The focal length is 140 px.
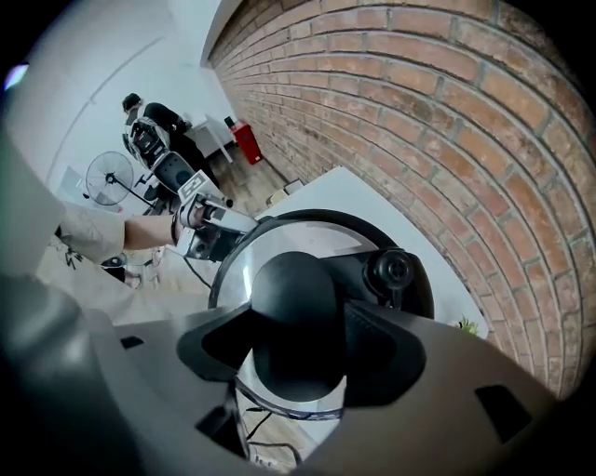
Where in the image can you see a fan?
(111, 177)

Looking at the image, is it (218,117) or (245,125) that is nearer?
(245,125)

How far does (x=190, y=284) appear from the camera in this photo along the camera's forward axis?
1.218 m

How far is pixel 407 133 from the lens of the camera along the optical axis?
0.759 feet

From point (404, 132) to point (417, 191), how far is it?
0.155 meters

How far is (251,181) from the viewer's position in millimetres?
1642

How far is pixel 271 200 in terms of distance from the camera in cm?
90.8

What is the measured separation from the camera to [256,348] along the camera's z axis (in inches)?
3.44

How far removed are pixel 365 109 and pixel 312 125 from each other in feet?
0.969

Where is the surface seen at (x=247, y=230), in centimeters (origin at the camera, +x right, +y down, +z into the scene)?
(-7.2, -0.5, 19.5)

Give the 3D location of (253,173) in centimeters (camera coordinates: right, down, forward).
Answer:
(-56.8, -77.9, 170.6)

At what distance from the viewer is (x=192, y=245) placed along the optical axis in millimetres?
203

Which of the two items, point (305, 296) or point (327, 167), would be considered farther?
point (327, 167)

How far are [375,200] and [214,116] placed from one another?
2.602m

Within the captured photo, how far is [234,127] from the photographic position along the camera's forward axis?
1.416 meters

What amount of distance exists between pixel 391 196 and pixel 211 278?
4.827 feet

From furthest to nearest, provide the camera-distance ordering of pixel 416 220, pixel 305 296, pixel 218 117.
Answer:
pixel 218 117
pixel 416 220
pixel 305 296

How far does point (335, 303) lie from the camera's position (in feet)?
0.302

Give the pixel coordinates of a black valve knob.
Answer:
(391,269)
